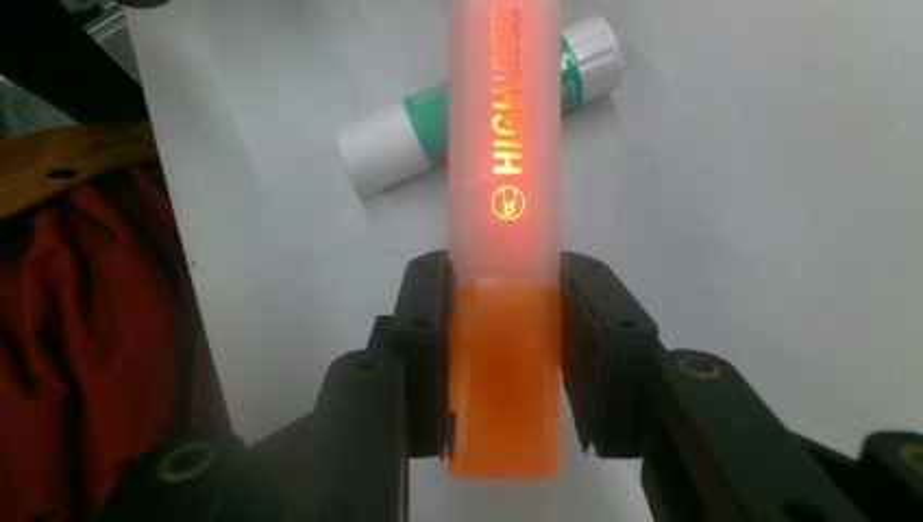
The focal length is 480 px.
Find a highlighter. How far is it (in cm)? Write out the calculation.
Pixel: (503, 64)
Edges: (449, 239), (558, 239)
Size in the image = 558 − 449 = 109 px
Real size ≈ 1.9 cm
Depth = focal length × real size / size in the image = 480 × 1.9 / 109 = 8.4 cm
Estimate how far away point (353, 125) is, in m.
0.162
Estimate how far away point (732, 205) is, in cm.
15.6
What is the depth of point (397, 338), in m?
0.070
